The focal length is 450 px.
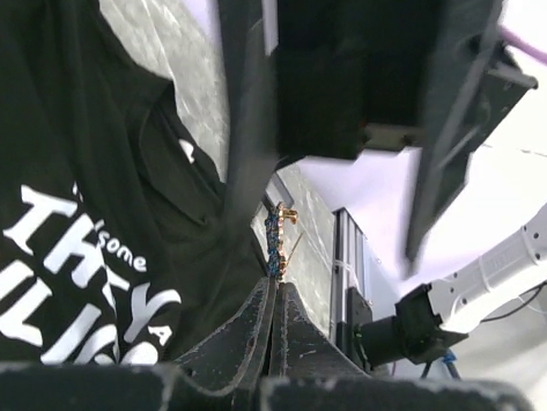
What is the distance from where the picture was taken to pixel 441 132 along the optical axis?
14.9cm

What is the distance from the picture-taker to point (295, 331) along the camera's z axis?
0.096m

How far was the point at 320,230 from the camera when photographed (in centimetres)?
71.6

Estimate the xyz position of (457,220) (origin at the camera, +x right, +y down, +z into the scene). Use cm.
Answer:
(34.9, 2.9, 84.1)

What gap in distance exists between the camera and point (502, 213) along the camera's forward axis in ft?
2.686

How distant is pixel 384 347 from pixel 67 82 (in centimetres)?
48.3

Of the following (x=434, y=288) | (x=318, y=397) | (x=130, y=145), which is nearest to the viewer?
(x=318, y=397)

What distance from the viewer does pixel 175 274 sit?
0.359 meters

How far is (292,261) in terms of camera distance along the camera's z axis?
0.583 m

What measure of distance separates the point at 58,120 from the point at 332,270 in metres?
0.463

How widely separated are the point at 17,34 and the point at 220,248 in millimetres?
232

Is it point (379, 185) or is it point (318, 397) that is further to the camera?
point (379, 185)

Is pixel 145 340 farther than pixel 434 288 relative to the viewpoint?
No

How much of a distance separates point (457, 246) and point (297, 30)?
0.786 m

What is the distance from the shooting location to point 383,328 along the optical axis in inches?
23.86

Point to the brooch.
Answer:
(278,235)

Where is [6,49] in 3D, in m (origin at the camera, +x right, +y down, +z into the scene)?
(-0.180, -0.105, 0.320)

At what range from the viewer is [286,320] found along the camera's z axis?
104 mm
